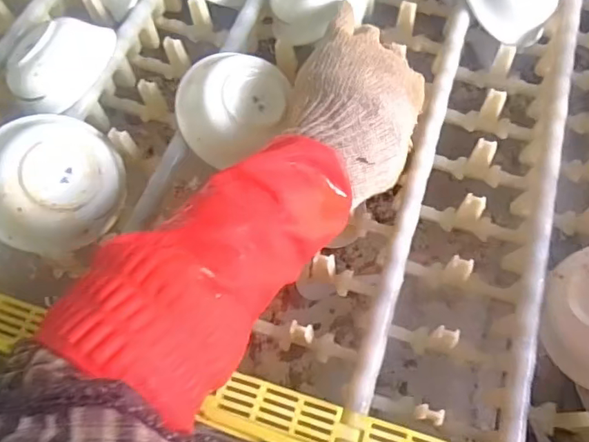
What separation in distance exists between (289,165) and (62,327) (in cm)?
15.9

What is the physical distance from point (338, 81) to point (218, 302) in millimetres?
186

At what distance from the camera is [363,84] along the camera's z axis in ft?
1.257

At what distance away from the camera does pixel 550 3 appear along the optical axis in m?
0.489

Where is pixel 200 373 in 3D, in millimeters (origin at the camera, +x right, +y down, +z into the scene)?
(-47, 77, 288)

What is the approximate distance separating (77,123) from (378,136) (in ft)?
0.871

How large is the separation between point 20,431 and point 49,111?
329 millimetres

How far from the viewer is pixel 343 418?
36.5 centimetres

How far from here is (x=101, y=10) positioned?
54.6 centimetres

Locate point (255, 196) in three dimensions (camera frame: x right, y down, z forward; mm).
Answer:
(-23, -16, 330)

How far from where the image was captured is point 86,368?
0.854 ft

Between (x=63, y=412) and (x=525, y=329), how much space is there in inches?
11.38

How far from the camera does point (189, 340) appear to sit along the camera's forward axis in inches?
11.12

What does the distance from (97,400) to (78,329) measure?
47 mm

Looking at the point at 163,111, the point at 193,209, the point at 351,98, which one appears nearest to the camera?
the point at 193,209

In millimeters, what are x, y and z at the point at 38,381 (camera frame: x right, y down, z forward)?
(-105, 65, 240)

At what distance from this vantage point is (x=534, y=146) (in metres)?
0.445

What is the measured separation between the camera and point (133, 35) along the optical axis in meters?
0.519

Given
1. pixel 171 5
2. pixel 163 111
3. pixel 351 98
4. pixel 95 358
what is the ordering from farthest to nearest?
pixel 171 5 > pixel 163 111 > pixel 351 98 > pixel 95 358

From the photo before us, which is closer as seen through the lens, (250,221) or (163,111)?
(250,221)

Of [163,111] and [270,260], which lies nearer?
[270,260]

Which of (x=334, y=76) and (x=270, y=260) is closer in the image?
(x=270, y=260)

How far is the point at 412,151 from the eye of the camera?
1.434ft
